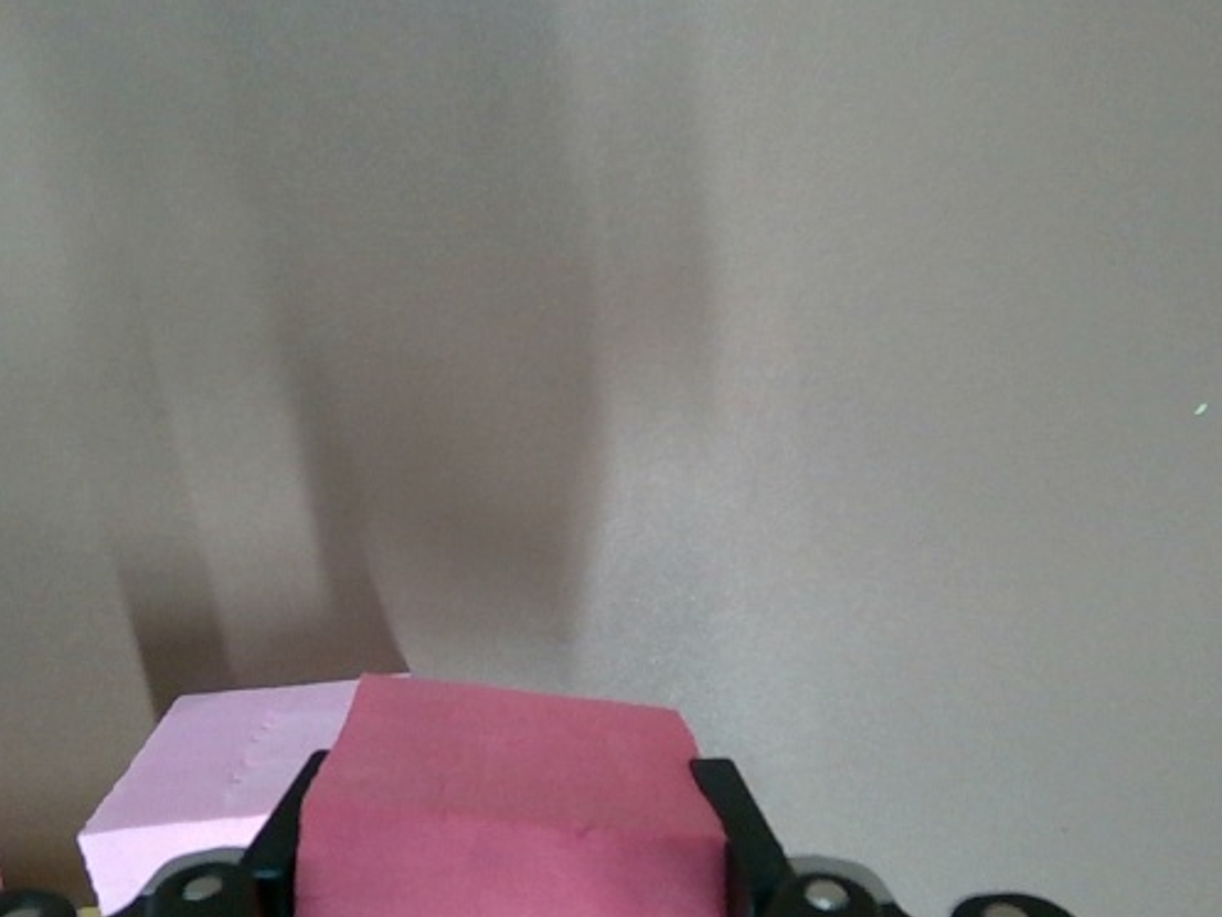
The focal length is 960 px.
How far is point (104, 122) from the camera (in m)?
0.22
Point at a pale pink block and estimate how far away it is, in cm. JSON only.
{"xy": [222, 772], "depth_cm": 21.4}
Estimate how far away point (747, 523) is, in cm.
24.5
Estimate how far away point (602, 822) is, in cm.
12.3
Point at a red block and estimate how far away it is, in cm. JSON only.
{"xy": [503, 871], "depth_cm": 11.9}
